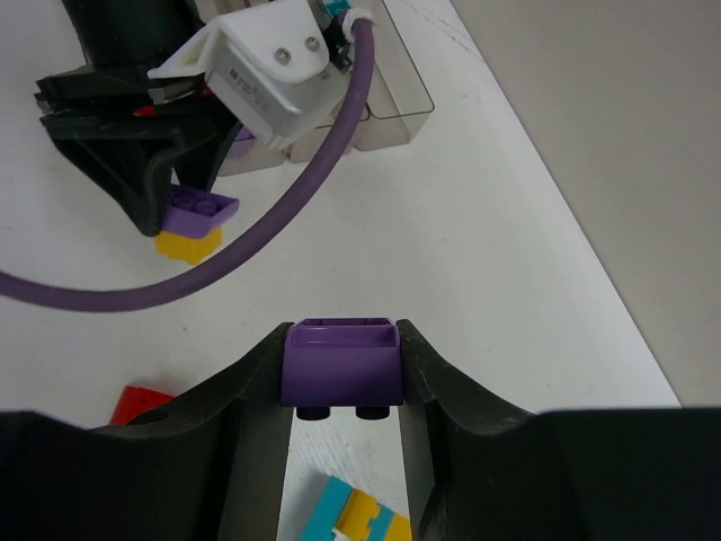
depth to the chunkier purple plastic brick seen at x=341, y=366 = 4.7 inches
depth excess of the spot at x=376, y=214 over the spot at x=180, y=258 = 7.3 inches
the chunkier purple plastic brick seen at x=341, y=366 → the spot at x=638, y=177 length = 19.7 inches
